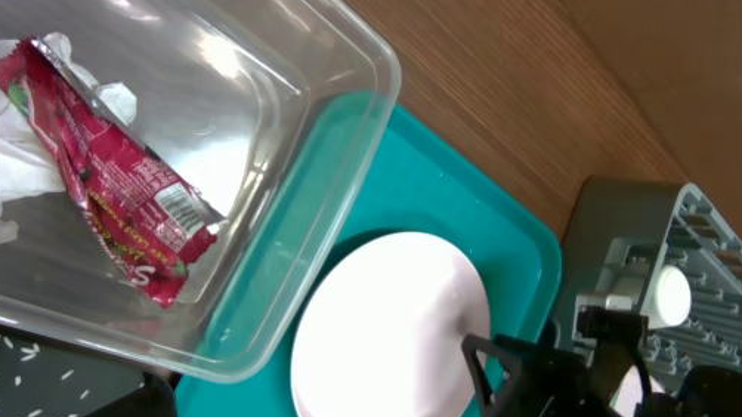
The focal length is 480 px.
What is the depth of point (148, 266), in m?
0.258
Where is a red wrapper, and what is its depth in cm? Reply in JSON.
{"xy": [144, 207], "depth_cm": 26.1}
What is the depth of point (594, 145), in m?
0.533
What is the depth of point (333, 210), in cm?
24.2
